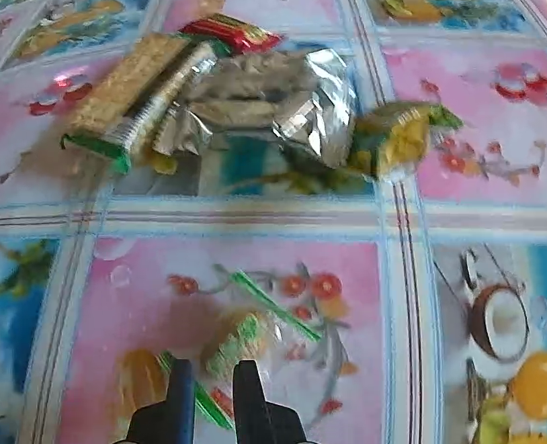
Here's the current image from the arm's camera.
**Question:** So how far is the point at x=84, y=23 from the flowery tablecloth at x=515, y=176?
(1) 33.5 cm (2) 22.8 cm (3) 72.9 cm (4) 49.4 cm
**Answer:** 1

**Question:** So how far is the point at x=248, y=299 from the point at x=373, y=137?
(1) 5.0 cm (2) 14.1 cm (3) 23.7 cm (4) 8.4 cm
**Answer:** 4

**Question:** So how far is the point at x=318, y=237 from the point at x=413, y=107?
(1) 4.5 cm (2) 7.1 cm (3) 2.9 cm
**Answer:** 2

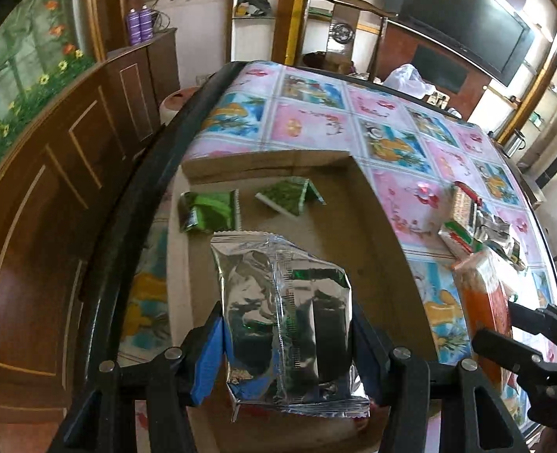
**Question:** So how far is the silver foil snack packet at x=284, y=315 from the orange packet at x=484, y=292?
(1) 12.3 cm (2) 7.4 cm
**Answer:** 1

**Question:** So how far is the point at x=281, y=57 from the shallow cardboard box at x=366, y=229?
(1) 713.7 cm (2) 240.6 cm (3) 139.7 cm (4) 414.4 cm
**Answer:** 3

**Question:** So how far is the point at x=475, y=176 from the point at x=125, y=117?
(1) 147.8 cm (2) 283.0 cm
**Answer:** 1

